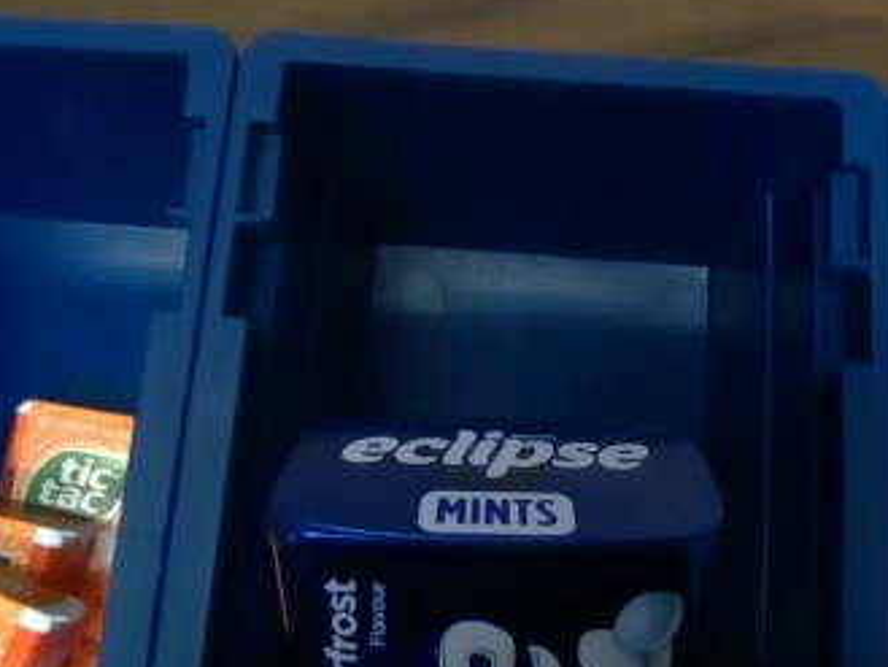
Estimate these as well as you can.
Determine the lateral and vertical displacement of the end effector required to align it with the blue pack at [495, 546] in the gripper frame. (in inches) 0.1 in to the left, 1.0 in up
